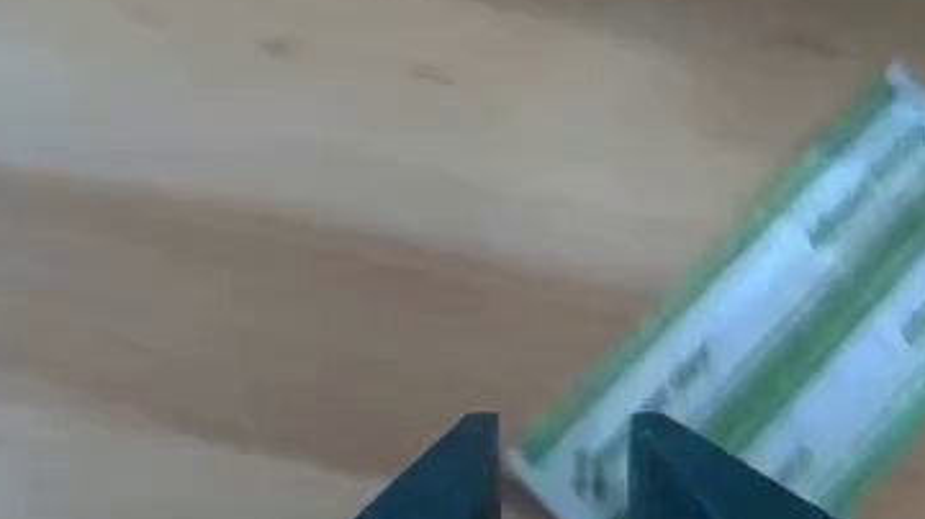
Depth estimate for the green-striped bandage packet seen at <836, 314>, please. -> The green-striped bandage packet seen at <836, 314> sits about 0.127 m away.
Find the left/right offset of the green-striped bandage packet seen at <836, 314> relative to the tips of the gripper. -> Roughly 0.041 m to the right.
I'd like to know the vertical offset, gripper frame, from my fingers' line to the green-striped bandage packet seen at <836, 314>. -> Looks like 0.009 m up.
